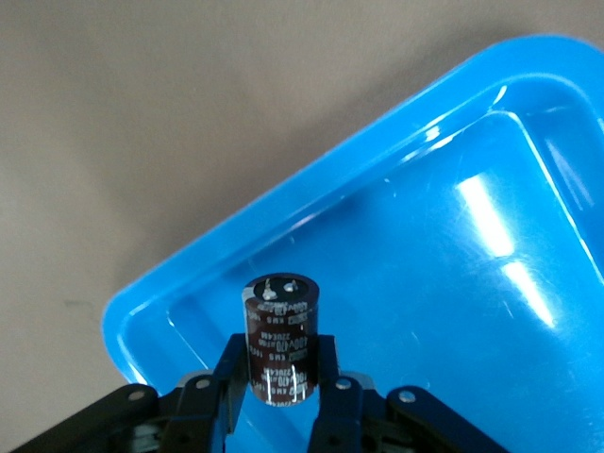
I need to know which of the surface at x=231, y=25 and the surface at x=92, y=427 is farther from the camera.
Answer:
The surface at x=231, y=25
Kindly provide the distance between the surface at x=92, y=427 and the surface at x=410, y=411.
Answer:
8.6 centimeters
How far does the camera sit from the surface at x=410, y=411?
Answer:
10.3 centimeters
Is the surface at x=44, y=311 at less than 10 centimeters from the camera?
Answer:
No
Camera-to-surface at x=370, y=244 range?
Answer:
18.4 centimeters
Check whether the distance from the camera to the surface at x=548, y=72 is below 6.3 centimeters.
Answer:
No
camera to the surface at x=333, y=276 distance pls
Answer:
19.3 centimeters
